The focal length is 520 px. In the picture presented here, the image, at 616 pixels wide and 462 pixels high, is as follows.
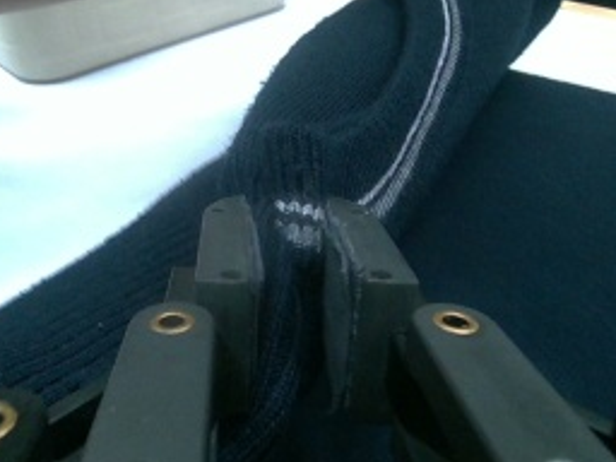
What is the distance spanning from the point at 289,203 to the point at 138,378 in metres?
0.068

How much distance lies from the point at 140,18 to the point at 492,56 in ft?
0.804

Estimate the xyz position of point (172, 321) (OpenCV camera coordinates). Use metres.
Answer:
(-0.019, 0.013, 0.072)

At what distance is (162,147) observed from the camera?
0.896 feet

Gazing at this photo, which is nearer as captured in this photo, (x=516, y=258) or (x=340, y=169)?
(x=340, y=169)

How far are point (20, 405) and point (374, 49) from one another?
0.549 feet

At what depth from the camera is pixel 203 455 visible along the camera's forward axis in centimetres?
5.0

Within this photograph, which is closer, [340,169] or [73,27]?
[340,169]

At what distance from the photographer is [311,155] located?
0.448 ft

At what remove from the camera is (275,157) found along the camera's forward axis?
0.133 meters

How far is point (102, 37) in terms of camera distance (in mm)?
337

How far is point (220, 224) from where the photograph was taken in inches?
3.83

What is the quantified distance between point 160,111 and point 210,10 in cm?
13.2

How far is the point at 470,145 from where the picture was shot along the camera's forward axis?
260mm

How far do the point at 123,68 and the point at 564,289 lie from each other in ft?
0.976

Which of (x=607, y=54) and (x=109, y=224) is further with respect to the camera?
(x=607, y=54)

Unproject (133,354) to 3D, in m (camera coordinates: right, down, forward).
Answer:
(-0.022, 0.015, 0.063)

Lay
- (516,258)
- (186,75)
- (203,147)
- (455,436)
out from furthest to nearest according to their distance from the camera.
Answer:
(186,75), (203,147), (516,258), (455,436)

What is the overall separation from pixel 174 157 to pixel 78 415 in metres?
0.215

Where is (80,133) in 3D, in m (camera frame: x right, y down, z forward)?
(-0.129, -0.055, 0.282)

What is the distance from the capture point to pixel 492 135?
0.265 metres

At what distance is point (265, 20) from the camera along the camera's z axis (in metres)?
0.429

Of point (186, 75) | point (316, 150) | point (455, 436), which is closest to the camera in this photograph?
point (455, 436)
